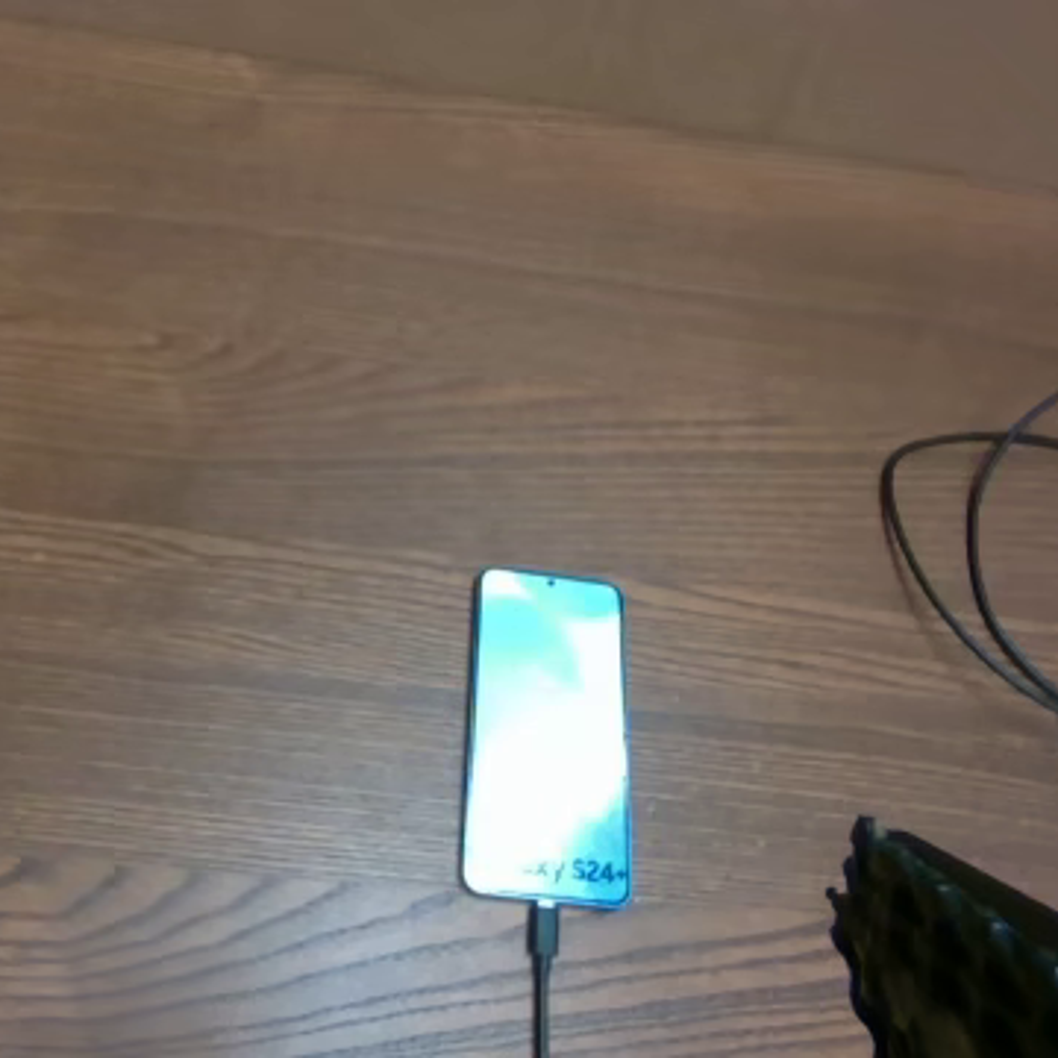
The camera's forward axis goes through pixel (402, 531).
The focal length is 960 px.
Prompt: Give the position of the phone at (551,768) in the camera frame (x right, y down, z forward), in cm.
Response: (7.0, 10.9, 43.9)

